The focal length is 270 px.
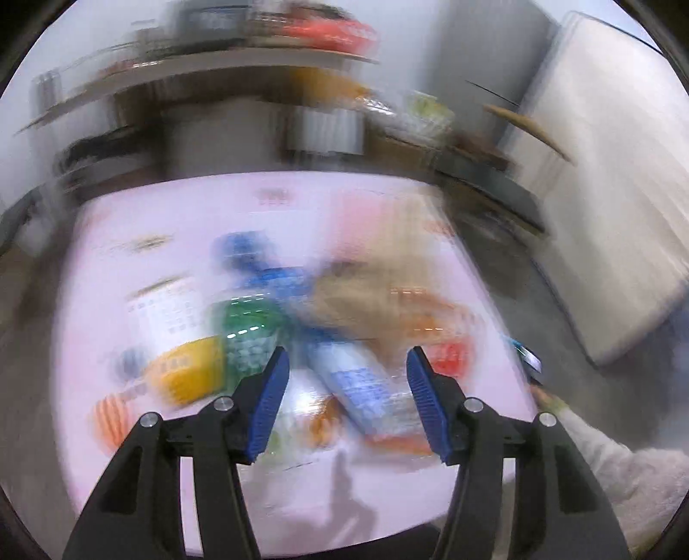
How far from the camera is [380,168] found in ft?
4.486

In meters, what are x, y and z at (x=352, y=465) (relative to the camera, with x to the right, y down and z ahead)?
(0.006, 0.163, 0.209)

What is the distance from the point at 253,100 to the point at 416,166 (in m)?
0.948

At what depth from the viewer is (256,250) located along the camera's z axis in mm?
308

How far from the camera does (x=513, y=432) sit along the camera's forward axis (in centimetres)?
6.5

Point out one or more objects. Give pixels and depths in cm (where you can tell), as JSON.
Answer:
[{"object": "pale mattress", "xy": [612, 194]}, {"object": "pink-white table", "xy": [302, 203], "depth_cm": 42.1}]

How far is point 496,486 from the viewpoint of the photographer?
4.4 cm

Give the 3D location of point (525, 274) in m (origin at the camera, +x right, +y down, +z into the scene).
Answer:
(0.990, -0.092, 1.217)

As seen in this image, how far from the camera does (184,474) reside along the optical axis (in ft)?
0.550

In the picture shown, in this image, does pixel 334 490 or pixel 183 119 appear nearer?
pixel 334 490

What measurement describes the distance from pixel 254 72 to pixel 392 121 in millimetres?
864

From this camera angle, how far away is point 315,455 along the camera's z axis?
21.0 centimetres

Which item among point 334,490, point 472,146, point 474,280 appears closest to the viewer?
point 334,490

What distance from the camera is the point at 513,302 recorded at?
3.501 feet

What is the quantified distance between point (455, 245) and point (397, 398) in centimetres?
33.0

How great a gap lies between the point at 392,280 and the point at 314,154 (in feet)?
4.906

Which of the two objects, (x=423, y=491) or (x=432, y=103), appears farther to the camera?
(x=432, y=103)

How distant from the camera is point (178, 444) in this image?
0.062m
